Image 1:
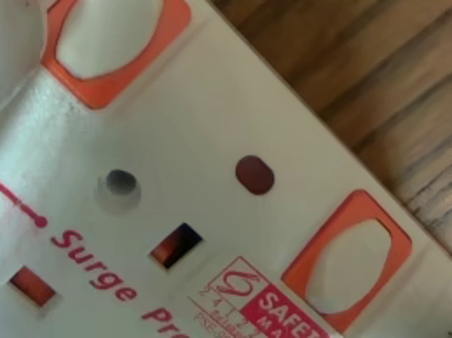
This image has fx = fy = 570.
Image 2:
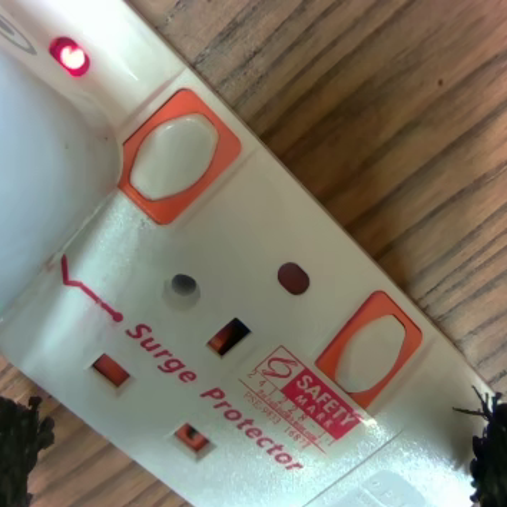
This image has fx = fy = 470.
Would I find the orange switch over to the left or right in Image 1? right
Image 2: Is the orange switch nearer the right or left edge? right
